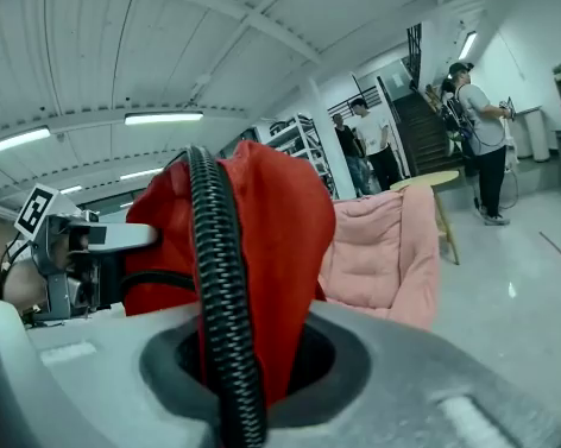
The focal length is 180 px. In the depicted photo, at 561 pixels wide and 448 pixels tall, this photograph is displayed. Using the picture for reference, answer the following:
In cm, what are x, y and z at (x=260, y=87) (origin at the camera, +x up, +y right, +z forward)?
(254.6, -30.1, 279.9)

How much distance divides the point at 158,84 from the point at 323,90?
4.07m

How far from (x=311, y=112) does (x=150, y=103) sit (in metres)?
2.68

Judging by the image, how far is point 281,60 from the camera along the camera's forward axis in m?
2.20

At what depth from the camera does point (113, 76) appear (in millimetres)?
1153

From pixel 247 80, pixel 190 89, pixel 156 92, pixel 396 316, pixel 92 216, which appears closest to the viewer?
pixel 92 216

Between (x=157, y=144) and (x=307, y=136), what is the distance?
3366 millimetres

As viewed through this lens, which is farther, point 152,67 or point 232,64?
point 232,64

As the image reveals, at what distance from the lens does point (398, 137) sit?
3.70m

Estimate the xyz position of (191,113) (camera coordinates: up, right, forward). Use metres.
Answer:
(1.715, -1.343, 2.265)

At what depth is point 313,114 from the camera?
2.74 m

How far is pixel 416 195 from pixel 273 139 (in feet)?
8.73

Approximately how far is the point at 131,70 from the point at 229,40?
1.27m

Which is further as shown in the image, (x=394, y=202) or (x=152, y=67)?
(x=152, y=67)

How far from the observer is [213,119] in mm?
3292

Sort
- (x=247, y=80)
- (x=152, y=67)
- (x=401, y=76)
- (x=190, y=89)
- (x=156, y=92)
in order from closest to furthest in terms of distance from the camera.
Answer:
1. (x=152, y=67)
2. (x=156, y=92)
3. (x=190, y=89)
4. (x=247, y=80)
5. (x=401, y=76)

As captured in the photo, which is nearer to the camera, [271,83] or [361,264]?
[361,264]

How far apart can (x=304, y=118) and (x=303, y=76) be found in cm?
82.7

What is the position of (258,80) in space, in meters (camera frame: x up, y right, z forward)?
(2.504, -0.317, 2.561)

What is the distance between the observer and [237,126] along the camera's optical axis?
397.5 cm

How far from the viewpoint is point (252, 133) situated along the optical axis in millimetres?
4360

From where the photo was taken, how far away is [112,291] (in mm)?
150

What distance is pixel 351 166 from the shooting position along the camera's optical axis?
3.08m
